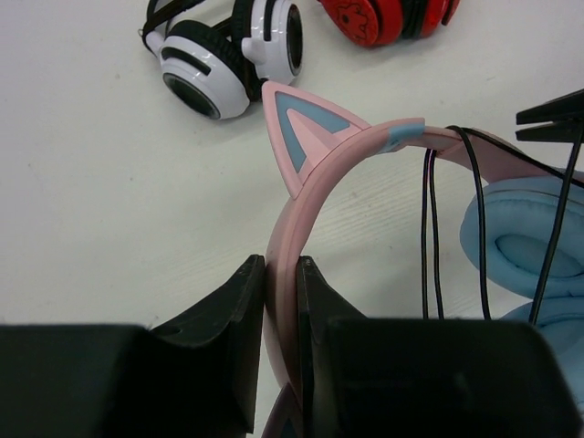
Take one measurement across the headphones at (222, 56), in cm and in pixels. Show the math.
Physical span: about 9.3 cm
Edges: (222, 21), (222, 119)
Span in the image = 119 - 21 = 98 px
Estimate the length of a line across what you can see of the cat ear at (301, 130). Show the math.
Physical span: about 4.1 cm
Edges: (262, 88), (325, 155)
Span in the image = sqrt((325 - 262)^2 + (155 - 88)^2) = 92 px
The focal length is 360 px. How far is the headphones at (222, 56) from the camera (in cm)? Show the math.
Depth = focal length * physical span / span in the image = 360 * 9.3 / 98 = 34.2 cm
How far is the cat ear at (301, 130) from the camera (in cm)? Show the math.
Depth = focal length * physical span / span in the image = 360 * 4.1 / 92 = 16.0 cm
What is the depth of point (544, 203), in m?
0.175
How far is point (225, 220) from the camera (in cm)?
37.7
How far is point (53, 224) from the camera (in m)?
0.386
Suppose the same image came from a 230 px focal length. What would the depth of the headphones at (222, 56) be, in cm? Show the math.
Depth = focal length * physical span / span in the image = 230 * 9.3 / 98 = 21.8 cm
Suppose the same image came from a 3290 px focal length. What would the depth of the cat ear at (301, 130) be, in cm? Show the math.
Depth = focal length * physical span / span in the image = 3290 * 4.1 / 92 = 146.6 cm
